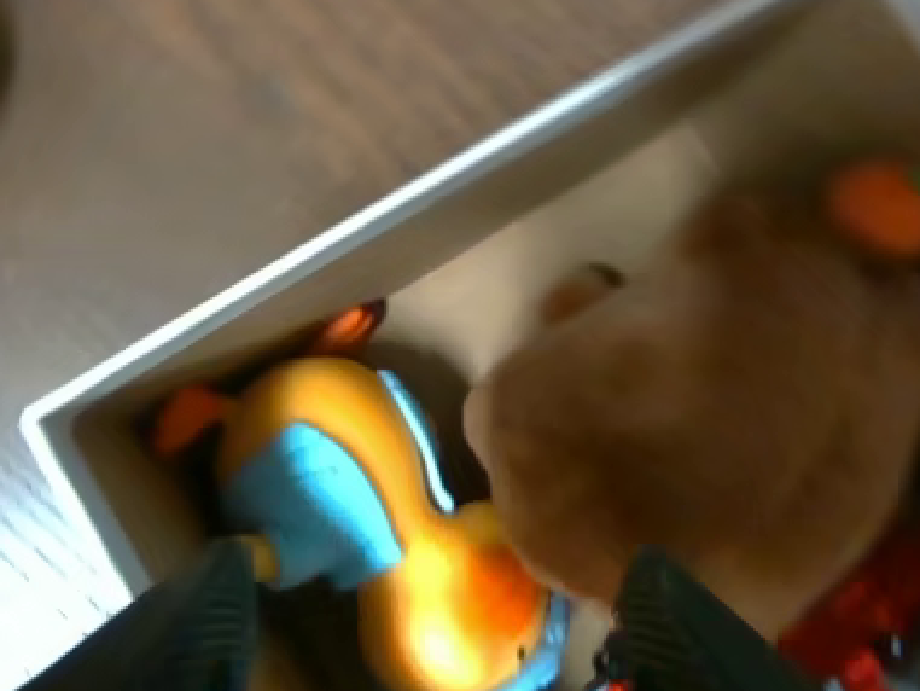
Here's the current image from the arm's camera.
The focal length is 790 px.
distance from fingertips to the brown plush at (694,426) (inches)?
2.9 inches
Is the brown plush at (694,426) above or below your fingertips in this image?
above
